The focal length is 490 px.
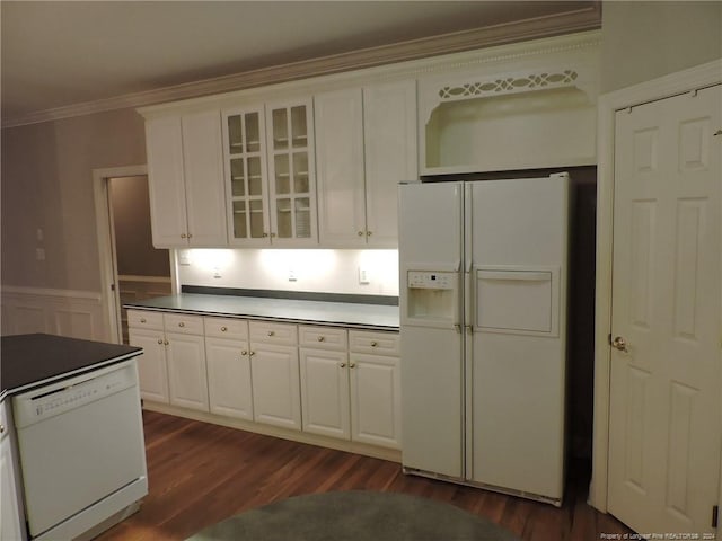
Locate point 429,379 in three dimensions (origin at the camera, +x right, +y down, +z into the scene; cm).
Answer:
(38, 60, 269)

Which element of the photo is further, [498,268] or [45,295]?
[45,295]

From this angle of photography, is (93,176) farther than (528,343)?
Yes

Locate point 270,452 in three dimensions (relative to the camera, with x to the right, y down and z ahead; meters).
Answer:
(-0.59, 1.19, 3.17)

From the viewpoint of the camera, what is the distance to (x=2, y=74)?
351 cm

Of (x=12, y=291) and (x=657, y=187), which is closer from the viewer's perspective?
(x=657, y=187)

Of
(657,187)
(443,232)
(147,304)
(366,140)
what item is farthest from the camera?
(147,304)

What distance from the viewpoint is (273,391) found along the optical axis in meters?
3.28

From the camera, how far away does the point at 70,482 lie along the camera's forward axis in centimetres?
216

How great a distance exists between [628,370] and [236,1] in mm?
2649

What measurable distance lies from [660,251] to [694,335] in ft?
1.21

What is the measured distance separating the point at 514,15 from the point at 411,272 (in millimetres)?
1535

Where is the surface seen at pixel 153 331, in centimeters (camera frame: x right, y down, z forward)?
(-157, 46, 369)

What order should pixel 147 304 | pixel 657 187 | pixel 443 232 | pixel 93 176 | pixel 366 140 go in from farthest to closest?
pixel 93 176 > pixel 147 304 > pixel 366 140 > pixel 443 232 > pixel 657 187

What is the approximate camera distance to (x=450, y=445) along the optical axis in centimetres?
268

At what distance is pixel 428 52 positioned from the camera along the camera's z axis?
10.1 ft

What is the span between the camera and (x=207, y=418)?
365cm

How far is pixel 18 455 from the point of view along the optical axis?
6.46 feet

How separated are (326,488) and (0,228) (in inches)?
183

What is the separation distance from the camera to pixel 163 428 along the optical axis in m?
3.57

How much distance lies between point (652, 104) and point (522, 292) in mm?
998

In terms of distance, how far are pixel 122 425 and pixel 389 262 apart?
1877 mm

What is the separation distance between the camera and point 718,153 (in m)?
1.86
